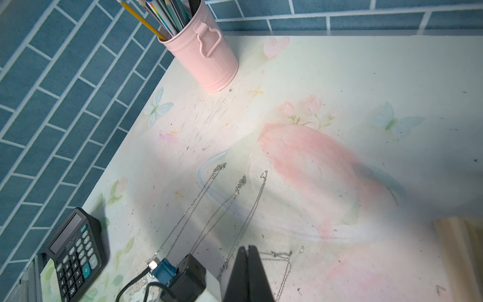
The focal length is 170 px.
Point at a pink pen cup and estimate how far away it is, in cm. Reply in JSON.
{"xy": [198, 46], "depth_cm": 26.7}
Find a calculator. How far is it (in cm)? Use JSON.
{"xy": [74, 249], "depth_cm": 34.9}
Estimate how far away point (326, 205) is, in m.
0.196
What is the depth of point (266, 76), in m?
0.304
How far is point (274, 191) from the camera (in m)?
0.229
